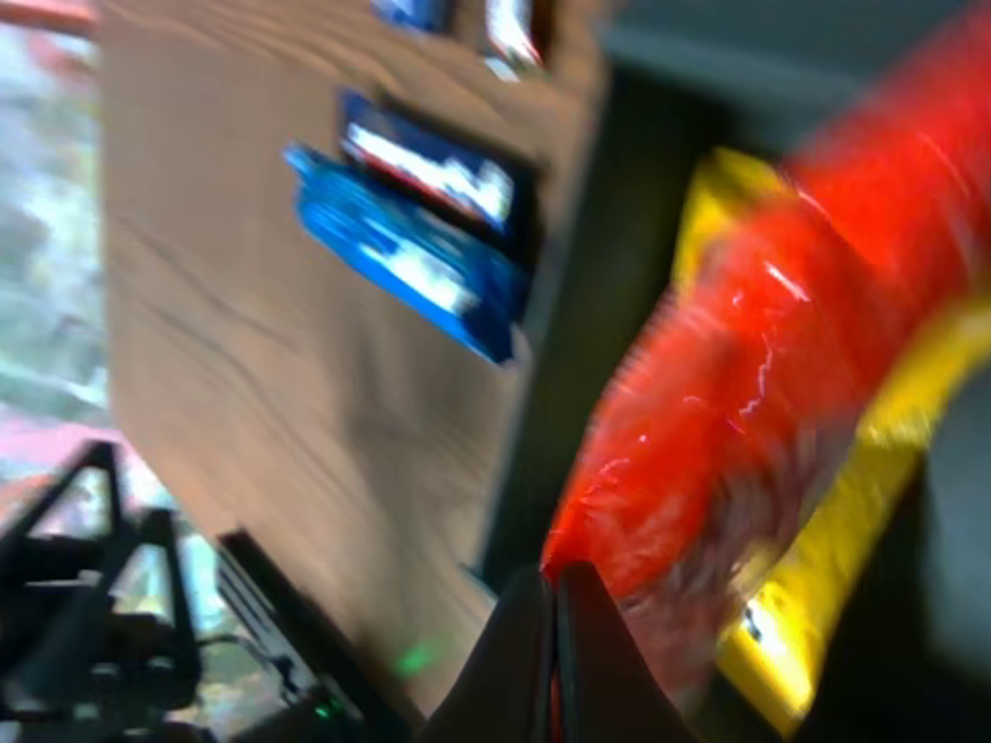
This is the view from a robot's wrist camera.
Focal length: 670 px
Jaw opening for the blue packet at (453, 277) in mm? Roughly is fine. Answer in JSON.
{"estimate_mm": 41}
